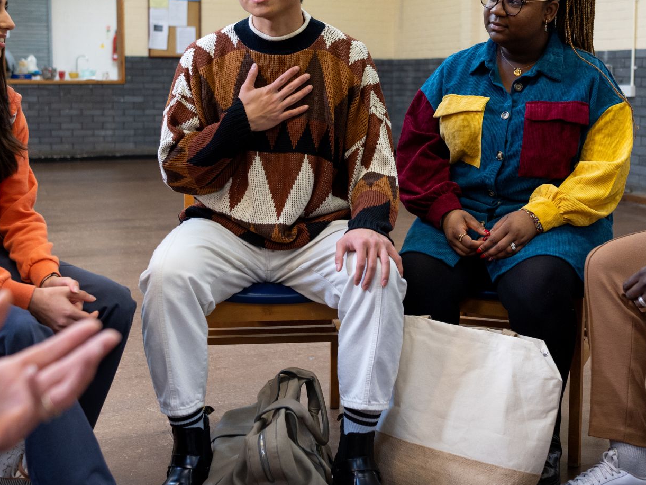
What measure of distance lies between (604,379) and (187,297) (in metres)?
0.97

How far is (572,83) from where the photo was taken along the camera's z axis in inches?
91.6

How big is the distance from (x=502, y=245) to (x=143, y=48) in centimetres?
860

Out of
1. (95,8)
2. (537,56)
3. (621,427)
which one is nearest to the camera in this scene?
(621,427)

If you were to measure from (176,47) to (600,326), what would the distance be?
28.9ft

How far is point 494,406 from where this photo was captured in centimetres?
197

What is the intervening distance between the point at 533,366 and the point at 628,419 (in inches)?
10.8

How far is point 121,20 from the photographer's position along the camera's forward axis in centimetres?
990

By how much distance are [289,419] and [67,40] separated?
866cm

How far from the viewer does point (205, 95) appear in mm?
2328

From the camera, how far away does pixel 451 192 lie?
2.38m

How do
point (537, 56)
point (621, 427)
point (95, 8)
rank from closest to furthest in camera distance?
1. point (621, 427)
2. point (537, 56)
3. point (95, 8)

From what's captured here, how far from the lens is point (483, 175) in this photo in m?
2.38

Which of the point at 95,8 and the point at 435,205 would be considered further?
the point at 95,8

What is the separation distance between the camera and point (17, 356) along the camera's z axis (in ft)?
2.89

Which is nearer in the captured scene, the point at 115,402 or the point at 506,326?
the point at 506,326

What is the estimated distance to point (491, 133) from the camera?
237 cm

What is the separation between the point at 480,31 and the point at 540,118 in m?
6.74

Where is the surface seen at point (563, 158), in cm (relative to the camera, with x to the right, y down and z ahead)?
(63, -22, 230)

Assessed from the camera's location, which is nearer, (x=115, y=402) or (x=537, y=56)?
(x=537, y=56)

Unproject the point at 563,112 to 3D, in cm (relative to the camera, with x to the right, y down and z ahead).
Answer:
(63, -34, 229)

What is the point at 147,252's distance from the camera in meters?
4.99

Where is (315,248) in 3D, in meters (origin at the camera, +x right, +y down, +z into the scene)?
(-0.02, 0.01, 2.24)
